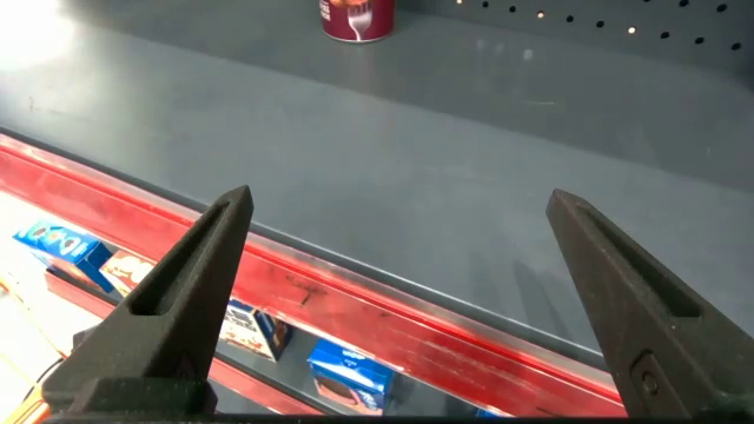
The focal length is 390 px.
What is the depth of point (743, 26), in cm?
32.3
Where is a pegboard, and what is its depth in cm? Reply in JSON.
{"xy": [689, 31], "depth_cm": 34.0}
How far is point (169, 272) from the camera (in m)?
0.086
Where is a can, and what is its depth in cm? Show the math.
Position in the image: (357, 19)
Edge pixels: (322, 21), (392, 21)
Size in the image = 392 - 322 = 70 px
Real size ≈ 6.8 cm
Distance = focal length * real size / size in the image = 390 * 6.8 / 70 = 37.9 cm
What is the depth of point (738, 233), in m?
0.215
